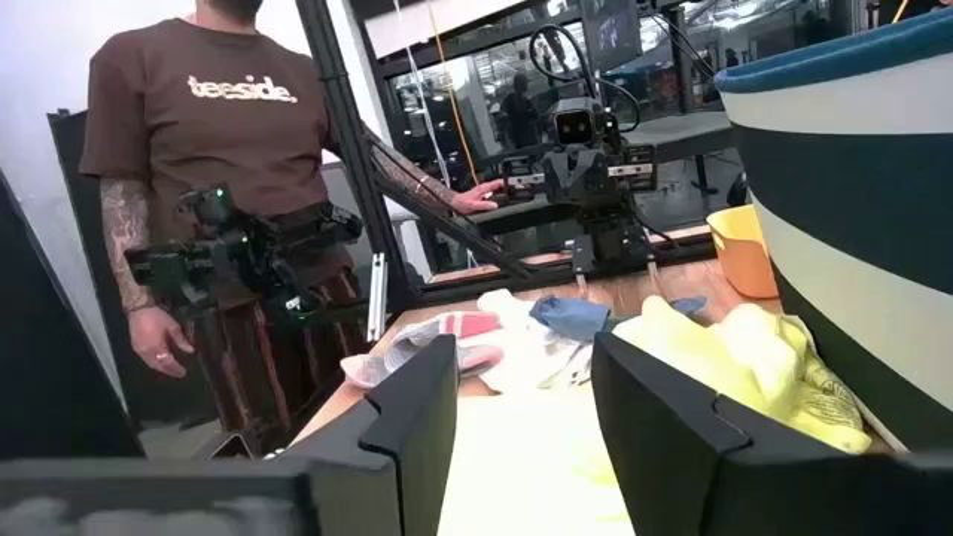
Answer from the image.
From the fingertips, how far forward (along the gripper axis) is the navy-and-white striped bin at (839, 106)? Answer in centimetres. Round it. Write numbers in words. -> Eleven centimetres
I'm trying to aim at the navy-and-white striped bin — tell me the sideways and up/down shift. Answer in centimetres. Round it. Write numbers in words. -> Thirteen centimetres right and five centimetres up
